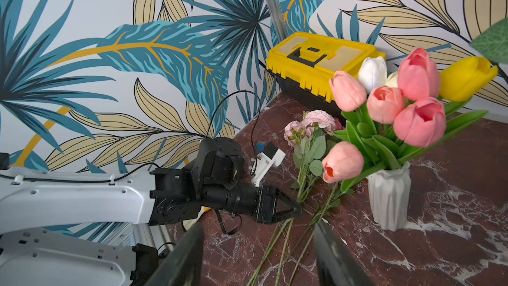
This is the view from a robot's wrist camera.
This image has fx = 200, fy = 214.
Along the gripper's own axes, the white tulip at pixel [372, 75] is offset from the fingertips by 5 inches to the right, 1 inch up and 7 inches forward.
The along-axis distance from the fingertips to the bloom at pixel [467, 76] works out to 5 inches.
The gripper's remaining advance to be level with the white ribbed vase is 7 inches.
